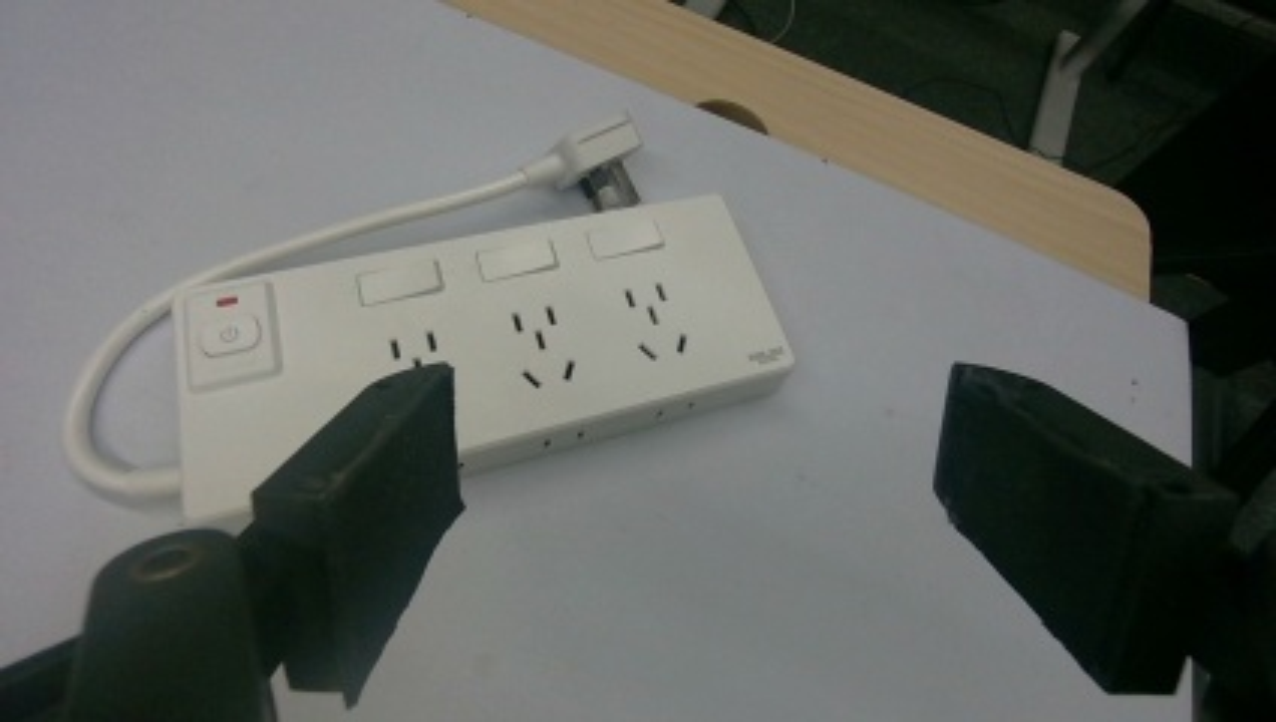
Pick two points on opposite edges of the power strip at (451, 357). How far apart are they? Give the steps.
Real size ≈ 21.0 cm
Endpoints: (181, 406), (767, 301)
Size in pixels = √((767 − 181)² + (406 − 301)²) = 595 px
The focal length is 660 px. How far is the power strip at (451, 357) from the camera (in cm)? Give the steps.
Distance from the camera = focal length × real size ÷ size in pixels = 660 × 21.0 ÷ 595 = 23.3 cm
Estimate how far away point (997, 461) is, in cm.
8.4
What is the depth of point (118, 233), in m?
0.262
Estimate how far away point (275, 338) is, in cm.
22.6
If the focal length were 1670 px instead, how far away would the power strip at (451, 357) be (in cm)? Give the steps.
Distance from the camera = focal length × real size ÷ size in pixels = 1670 × 21.0 ÷ 595 = 58.9 cm
